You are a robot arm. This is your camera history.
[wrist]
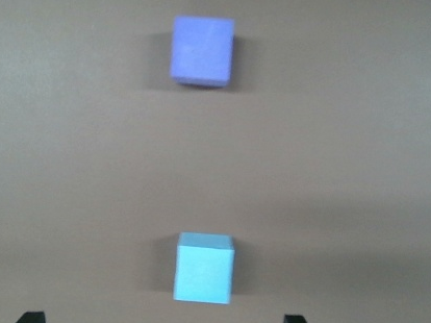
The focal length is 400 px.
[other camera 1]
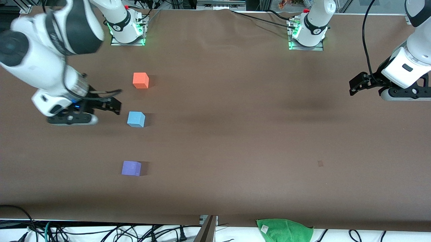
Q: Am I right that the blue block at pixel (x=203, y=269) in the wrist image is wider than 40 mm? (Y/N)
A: Y
